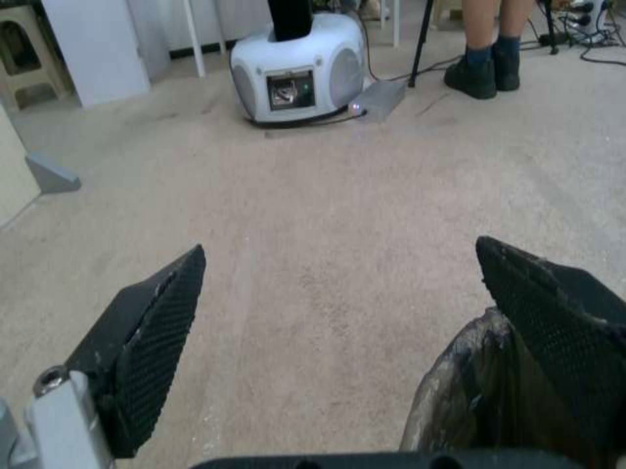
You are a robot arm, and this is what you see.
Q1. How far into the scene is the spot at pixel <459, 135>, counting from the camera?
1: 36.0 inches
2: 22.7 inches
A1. 1

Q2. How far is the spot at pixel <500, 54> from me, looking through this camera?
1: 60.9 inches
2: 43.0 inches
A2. 2

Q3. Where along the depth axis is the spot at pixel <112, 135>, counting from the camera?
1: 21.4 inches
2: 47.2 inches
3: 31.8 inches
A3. 2

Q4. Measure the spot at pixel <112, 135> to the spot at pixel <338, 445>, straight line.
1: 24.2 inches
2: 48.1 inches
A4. 2

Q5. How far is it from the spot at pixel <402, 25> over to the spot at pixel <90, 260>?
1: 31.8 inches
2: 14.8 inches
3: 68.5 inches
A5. 3

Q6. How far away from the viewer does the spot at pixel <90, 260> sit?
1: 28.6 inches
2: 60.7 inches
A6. 1

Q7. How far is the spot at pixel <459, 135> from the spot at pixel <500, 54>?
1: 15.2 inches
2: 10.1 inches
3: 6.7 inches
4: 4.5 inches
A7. 1

